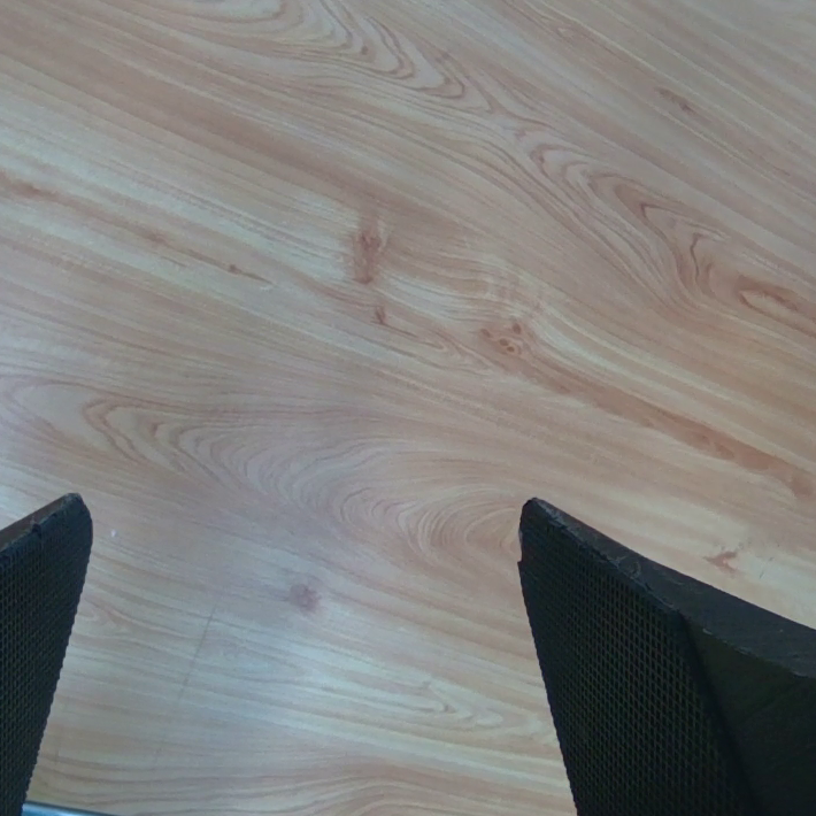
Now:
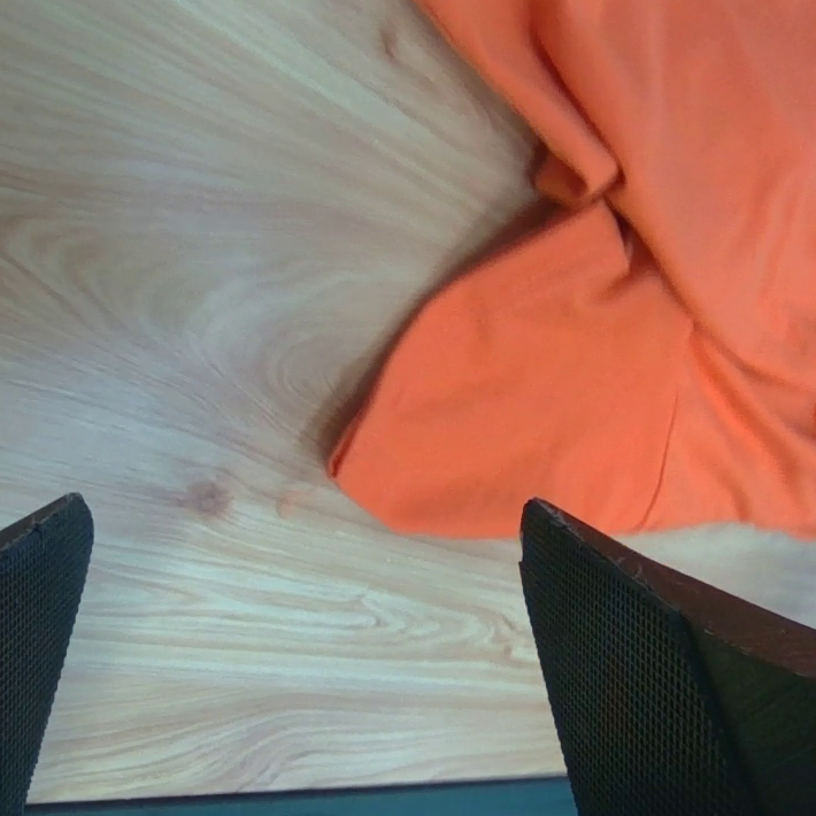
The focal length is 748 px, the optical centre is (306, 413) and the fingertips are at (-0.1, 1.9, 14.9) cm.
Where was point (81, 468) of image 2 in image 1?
[221, 572]
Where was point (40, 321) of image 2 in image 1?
[199, 484]
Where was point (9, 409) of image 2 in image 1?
[182, 535]
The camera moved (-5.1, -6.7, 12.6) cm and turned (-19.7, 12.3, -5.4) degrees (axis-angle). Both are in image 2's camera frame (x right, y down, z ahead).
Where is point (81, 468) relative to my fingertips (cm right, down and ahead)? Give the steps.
Same point in image 1: (221, 572)
Lens distortion: small
With the camera's turn undone = (221, 572) rotated by (19.7, -12.3, 5.4) degrees = (49, 296)
Shift in y = 296 - 468 = -172 px
Pixels from centre = 296 - 413 = -117 px
Depth = (focal length * move down - pixels from centre * move ahead) / shift = (748 * (-6.7) - (-117) * 12.6) / (-172) = (-5011.6 - (-1474.2)) / (-172) = -3537.4 / (-172) = 20.6 cm
Right of the camera = (x - centre x) * depth / focal length = (81 - 306) * 20.6 / 748 = -6.2 cm
Down from the camera = (y - centre y) * depth / focal length = (468 - 413) * 20.6 / 748 = 1.5 cm
Offset = (right, down, depth) - fingertips = (-6.2, 1.5, 20.6) - (-0.1, 1.9, 14.9) = (-6.1, -0.4, 5.7) cm
Would closing now pinch that exact spot? no
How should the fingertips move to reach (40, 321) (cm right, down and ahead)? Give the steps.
Same point in image 1: (199, 484)
Lens distortion: small
With the camera's turn undone = (199, 484) rotated by (19.7, -12.3, 5.4) degrees = (26, 199)
Shift in y = 199 - 321 = -122 px
Pixels from centre = 199 - 413 = -214 px
Depth = (focal length * move down - pixels from centre * move ahead) / shift = (748 * (-6.7) - (-214) * 12.6) / (-122) = (-5011.6 - (-2696.4)) / (-122) = -2315.2 / (-122) = 19.0 cm
Right of the camera = (x - centre x) * depth / focal length = (40 - 306) * 19.0 / 748 = -6.8 cm
Down from the camera = (y - centre y) * depth / focal length = (321 - 413) * 19.0 / 748 = -2.3 cm
Offset = (right, down, depth) - fingertips = (-6.8, -2.3, 19.0) - (-0.1, 1.9, 14.9) = (-6.7, -4.2, 4.1) cm
Would closing now pinch that exact spot? no
